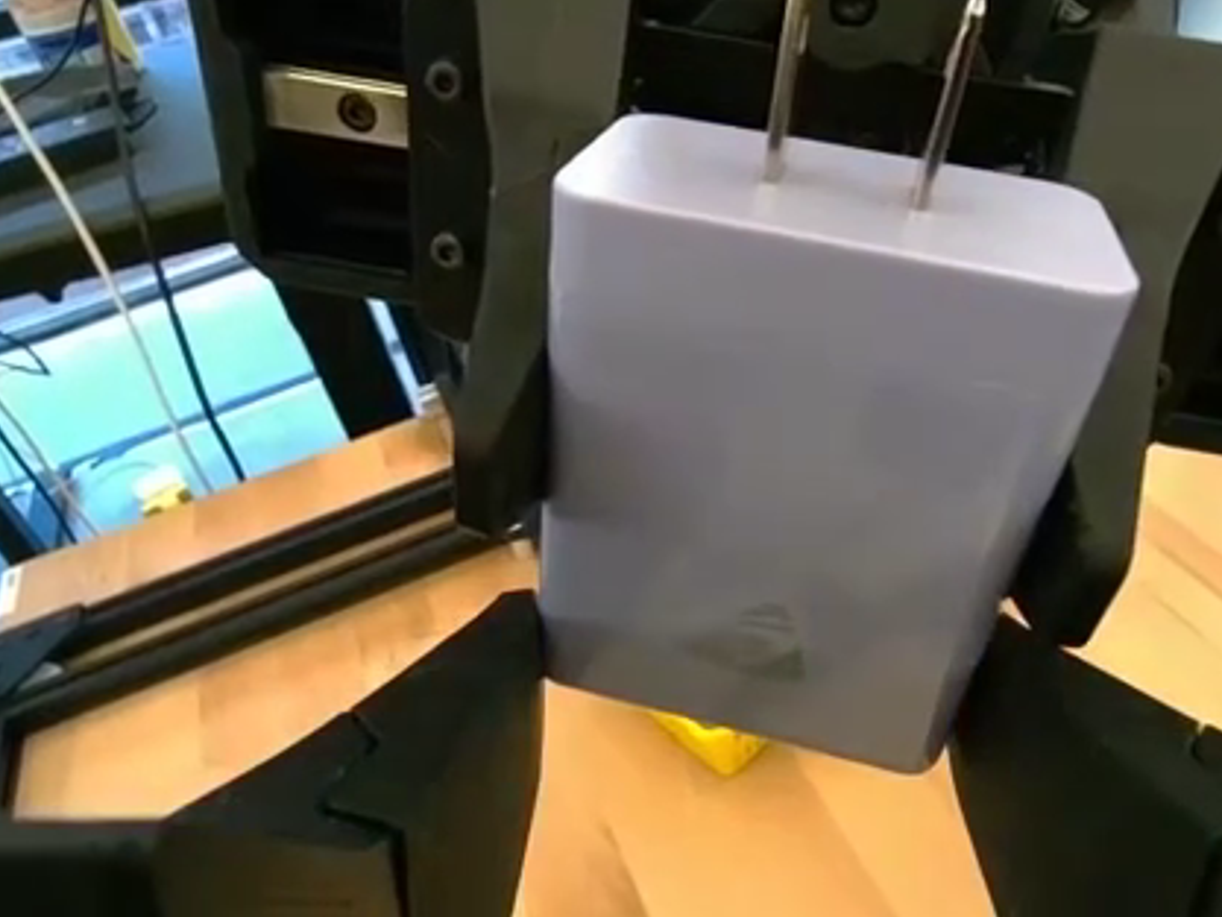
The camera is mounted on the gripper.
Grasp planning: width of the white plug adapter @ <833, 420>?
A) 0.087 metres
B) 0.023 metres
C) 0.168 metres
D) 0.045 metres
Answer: D
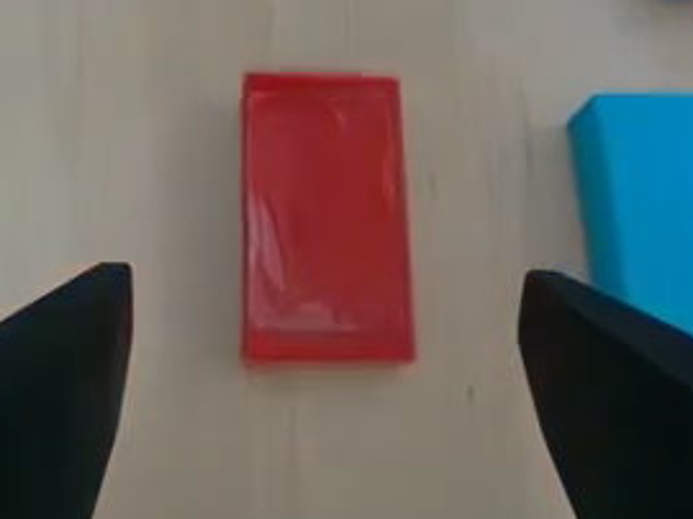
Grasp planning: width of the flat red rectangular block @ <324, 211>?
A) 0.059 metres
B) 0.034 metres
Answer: B
